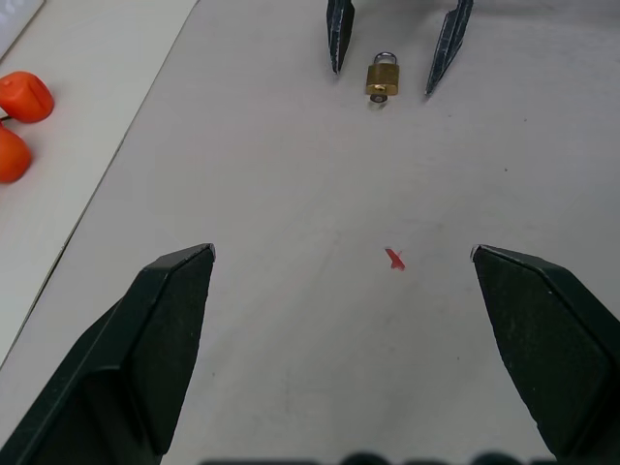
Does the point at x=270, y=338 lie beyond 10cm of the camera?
yep
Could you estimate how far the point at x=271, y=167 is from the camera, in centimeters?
Estimated at 26.0cm.
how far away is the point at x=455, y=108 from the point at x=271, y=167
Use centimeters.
Estimated: 13.2cm.
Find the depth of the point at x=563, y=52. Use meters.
The depth is 0.270m.
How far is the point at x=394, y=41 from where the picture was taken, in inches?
About 11.8in from the camera.
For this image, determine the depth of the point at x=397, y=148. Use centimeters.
Maybe 25.3cm.
